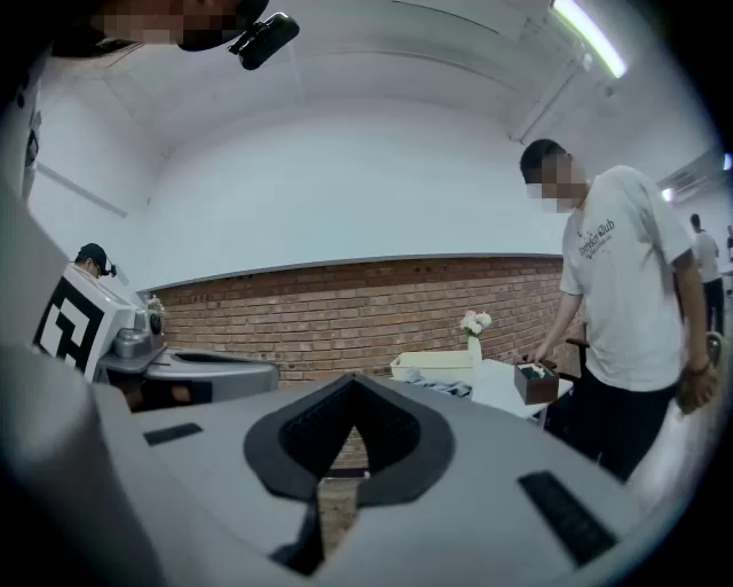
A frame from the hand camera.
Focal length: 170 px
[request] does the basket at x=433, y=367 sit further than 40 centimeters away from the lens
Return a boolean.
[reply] true
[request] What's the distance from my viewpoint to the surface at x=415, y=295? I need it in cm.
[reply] It's about 100.0 centimeters away.
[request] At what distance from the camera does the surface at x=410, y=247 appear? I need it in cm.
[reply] 89.6 centimeters, roughly.
